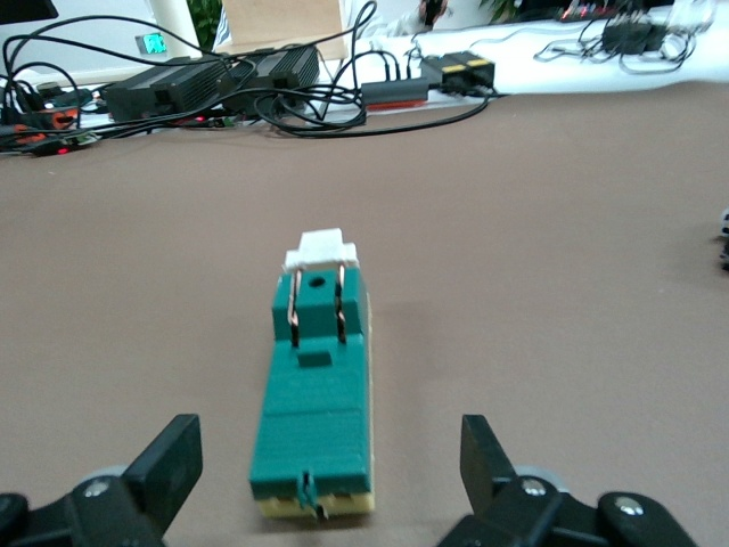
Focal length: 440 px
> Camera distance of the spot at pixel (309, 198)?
~0.402 metres
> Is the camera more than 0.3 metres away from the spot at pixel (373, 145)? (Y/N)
Y
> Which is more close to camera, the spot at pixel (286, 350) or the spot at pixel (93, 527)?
the spot at pixel (93, 527)
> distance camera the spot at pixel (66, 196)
~0.470 metres
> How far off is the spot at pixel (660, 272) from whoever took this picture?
~0.265 metres
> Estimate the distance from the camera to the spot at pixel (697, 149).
~0.399 metres
